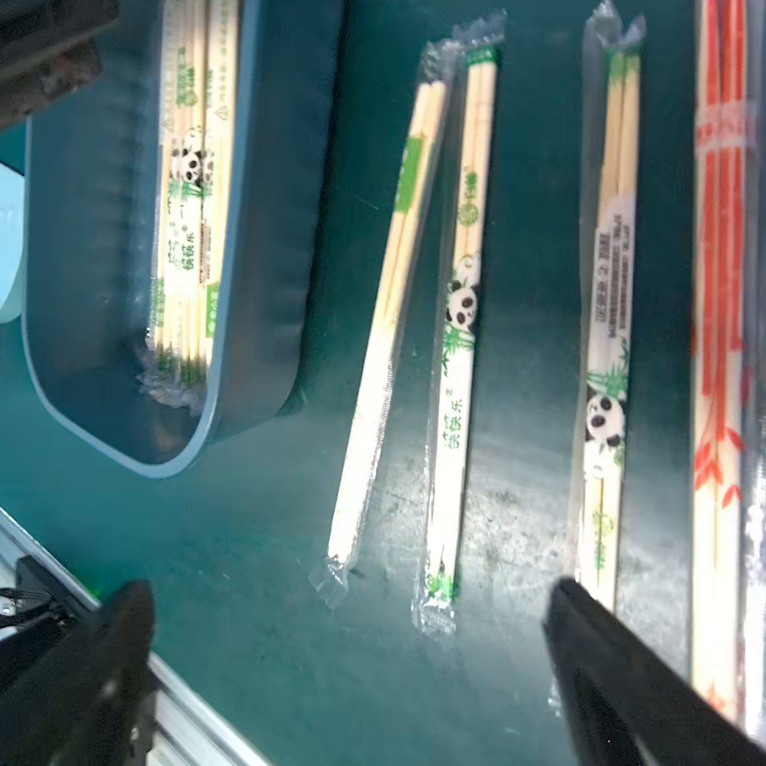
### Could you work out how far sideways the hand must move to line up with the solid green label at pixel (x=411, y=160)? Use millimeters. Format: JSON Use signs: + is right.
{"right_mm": 28}

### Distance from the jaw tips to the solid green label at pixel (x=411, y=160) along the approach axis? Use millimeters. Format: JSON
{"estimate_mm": 139}

